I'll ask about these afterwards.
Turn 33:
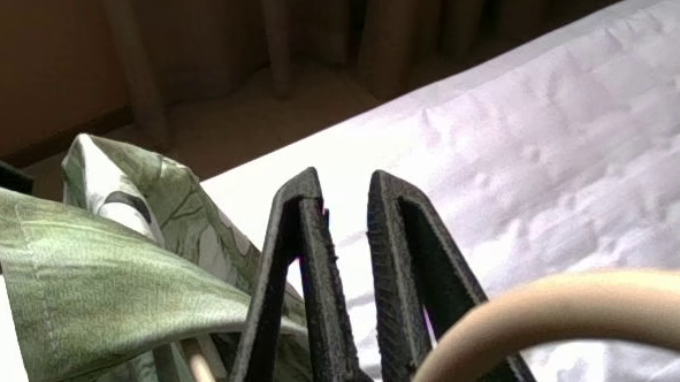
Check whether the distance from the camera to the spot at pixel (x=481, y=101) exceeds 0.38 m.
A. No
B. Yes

B. Yes

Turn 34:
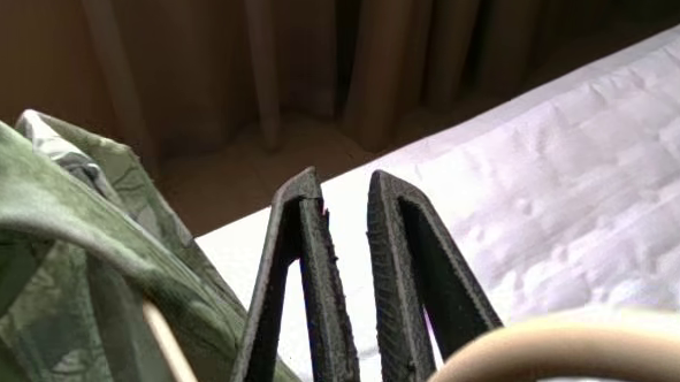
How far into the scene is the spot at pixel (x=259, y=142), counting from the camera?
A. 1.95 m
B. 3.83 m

A. 1.95 m

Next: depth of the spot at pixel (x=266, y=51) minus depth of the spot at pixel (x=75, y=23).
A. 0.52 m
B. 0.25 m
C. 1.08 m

B. 0.25 m

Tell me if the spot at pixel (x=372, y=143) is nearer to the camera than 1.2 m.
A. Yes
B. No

B. No

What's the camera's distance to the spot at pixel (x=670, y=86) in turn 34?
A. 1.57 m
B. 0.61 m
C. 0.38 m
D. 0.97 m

D. 0.97 m

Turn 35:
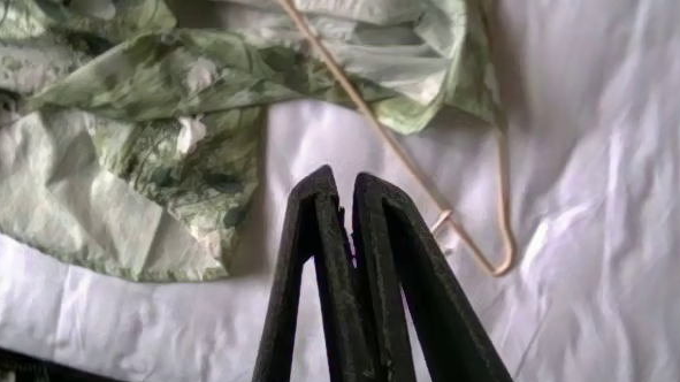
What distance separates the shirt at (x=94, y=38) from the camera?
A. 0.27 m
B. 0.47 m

B. 0.47 m

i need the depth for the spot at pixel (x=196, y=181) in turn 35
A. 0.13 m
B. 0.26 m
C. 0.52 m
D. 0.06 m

C. 0.52 m

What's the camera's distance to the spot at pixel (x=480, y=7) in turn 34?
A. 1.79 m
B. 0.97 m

A. 1.79 m

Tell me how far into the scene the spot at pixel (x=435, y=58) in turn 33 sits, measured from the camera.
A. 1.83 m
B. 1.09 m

A. 1.83 m

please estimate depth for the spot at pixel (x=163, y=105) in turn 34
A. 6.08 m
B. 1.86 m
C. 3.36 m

B. 1.86 m

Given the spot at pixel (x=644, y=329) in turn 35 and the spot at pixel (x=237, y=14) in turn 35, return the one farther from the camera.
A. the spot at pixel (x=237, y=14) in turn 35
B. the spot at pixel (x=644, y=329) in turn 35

B. the spot at pixel (x=644, y=329) in turn 35

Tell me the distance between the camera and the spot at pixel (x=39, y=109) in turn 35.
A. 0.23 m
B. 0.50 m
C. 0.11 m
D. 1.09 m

B. 0.50 m

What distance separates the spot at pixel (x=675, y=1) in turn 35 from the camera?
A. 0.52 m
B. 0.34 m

A. 0.52 m

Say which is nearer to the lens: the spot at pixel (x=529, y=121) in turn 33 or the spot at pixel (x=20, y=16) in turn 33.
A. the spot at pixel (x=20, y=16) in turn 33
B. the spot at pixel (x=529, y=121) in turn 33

B. the spot at pixel (x=529, y=121) in turn 33

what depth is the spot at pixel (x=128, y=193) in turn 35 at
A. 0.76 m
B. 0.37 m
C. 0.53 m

C. 0.53 m

